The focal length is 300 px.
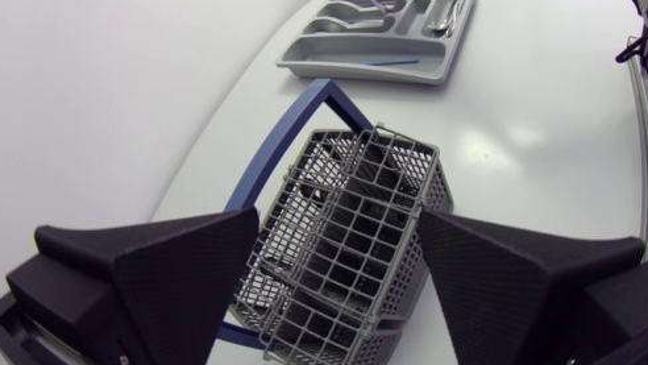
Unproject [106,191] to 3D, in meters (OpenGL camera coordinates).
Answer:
(-0.519, -0.043, -0.575)

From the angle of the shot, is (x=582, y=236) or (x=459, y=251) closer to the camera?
(x=459, y=251)

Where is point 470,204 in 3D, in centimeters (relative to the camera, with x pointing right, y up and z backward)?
(17.1, -3.1, -32.0)

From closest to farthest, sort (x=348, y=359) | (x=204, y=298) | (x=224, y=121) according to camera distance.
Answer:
1. (x=204, y=298)
2. (x=348, y=359)
3. (x=224, y=121)

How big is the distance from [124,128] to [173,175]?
182mm

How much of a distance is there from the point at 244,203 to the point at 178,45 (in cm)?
64.3

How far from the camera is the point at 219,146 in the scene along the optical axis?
65.1 centimetres

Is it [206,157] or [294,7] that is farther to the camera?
[294,7]

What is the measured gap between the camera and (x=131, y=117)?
0.586 m

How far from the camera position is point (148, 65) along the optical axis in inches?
22.92

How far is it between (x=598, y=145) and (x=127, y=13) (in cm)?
90.5

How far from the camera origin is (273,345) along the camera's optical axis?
221mm

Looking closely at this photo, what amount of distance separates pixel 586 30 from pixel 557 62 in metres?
0.112

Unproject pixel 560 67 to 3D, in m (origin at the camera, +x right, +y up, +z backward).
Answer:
(0.350, 0.157, -0.315)

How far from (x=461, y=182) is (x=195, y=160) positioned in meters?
0.592

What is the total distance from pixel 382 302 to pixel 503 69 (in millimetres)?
379

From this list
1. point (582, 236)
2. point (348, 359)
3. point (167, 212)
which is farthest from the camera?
point (167, 212)

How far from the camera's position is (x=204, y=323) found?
73mm

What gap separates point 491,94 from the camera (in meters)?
0.364

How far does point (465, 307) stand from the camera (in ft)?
0.233

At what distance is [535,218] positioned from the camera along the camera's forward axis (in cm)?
27.0

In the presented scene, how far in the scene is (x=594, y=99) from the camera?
268 millimetres

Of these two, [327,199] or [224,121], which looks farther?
[224,121]
